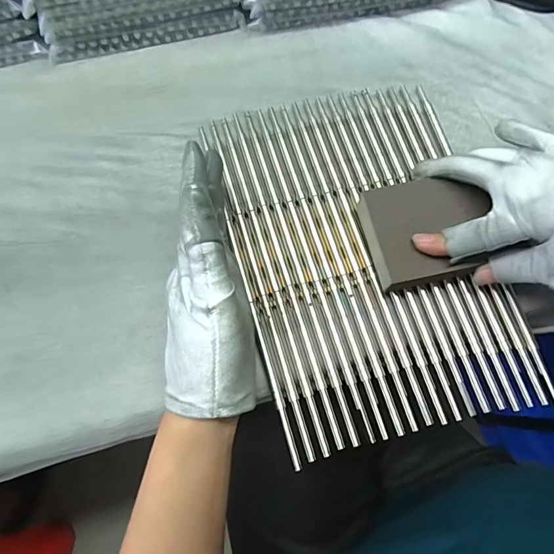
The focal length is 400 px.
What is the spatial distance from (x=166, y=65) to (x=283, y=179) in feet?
0.506

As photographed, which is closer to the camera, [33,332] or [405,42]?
[33,332]

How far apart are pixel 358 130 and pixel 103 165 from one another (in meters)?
0.207

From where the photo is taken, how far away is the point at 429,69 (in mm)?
348

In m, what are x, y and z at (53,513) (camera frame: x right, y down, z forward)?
(-0.497, 0.526, 0.898)

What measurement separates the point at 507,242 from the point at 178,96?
0.277 meters

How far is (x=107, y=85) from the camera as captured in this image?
344 mm

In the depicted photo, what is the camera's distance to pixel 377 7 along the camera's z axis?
0.364 m

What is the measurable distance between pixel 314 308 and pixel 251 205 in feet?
0.298

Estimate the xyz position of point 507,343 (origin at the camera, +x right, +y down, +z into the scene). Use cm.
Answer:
(15.7, 4.5, 27.5)

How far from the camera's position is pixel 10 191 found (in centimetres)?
31.5

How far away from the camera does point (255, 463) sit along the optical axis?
317 mm

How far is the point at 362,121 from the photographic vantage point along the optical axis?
1.084ft

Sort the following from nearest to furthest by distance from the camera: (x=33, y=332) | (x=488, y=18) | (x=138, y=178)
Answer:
1. (x=33, y=332)
2. (x=138, y=178)
3. (x=488, y=18)

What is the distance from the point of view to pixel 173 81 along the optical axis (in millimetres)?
347

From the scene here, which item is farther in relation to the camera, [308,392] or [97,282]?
[97,282]

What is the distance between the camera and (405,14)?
369 millimetres

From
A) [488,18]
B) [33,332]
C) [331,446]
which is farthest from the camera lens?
[488,18]

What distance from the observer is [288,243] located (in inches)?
11.65

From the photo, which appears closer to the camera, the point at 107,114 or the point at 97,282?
the point at 97,282

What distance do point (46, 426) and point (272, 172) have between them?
0.777 feet

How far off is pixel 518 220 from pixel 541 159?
0.049 m

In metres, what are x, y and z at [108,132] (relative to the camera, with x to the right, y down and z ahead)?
(-0.139, -0.119, 0.333)
